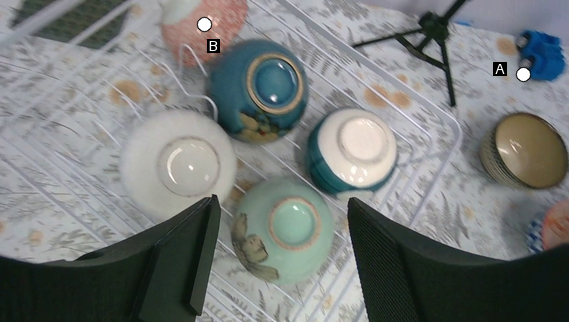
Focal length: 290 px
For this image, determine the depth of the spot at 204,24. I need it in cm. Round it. 31
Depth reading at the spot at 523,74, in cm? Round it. 50
